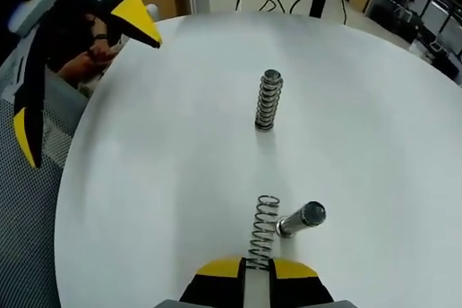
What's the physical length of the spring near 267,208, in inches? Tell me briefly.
At its longest, the spring near 267,208 measures roughly 2.2 in.

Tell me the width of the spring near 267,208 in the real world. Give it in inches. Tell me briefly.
Width-wise, the spring near 267,208 comes in at 0.6 in.

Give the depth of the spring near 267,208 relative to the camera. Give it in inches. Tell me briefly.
The spring near 267,208 sits 5.4 in from the camera.

